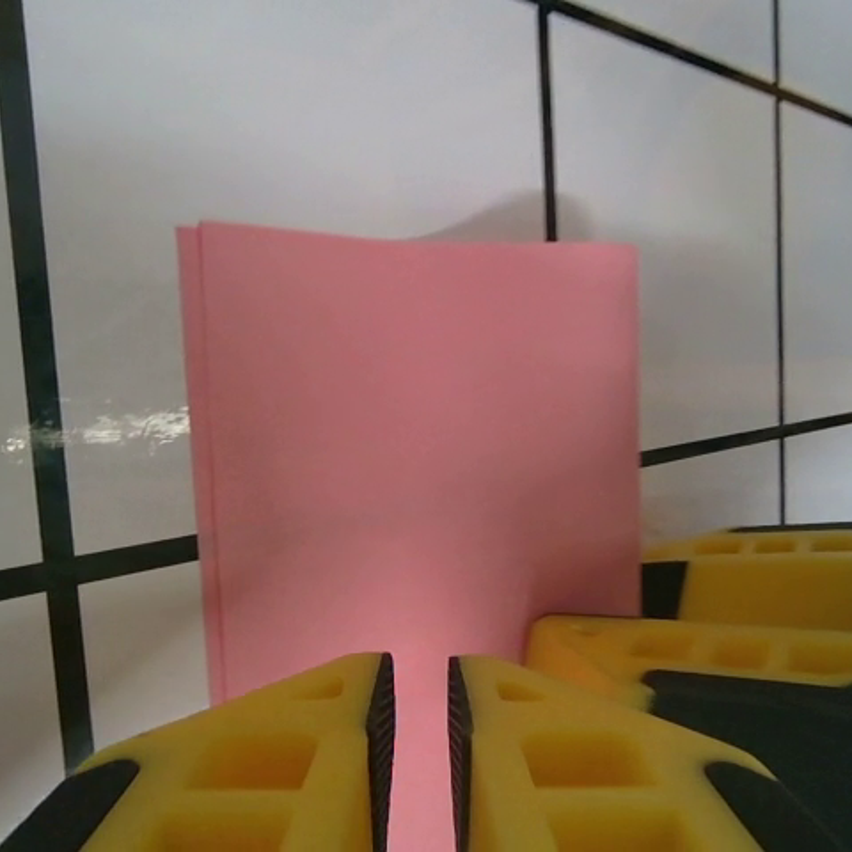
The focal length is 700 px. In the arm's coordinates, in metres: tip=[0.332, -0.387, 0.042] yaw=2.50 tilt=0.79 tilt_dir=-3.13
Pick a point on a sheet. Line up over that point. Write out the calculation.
Sheet: pixel (416, 515)
Going straight down, the gripper lands at: (309, 633)
Gap right in the image ≈ 0.021 m
Gap up in the image ≈ 0.018 m
Image right, in the arm's axes = (cos(yaw), sin(yaw)) = (cos(2.50), sin(2.50)) = (-0.801, 0.598)
Image up, in the arm's axes = (-sin(yaw), cos(yaw)) = (-0.598, -0.801)
Move = gap right × image right + gap up × image up = 0.021 × (-0.801, 0.598) + 0.018 × (-0.598, -0.801) = (-0.028, -0.002) m
Goal = tip + move = (0.332, -0.387) + (-0.028, -0.002) = (0.304, -0.389) m
Length of the move = √((-0.028)² + (-0.002)²) = 0.028 m
Already lined up (within 0.02 m)? 0.028 ≥ 0.02, so no
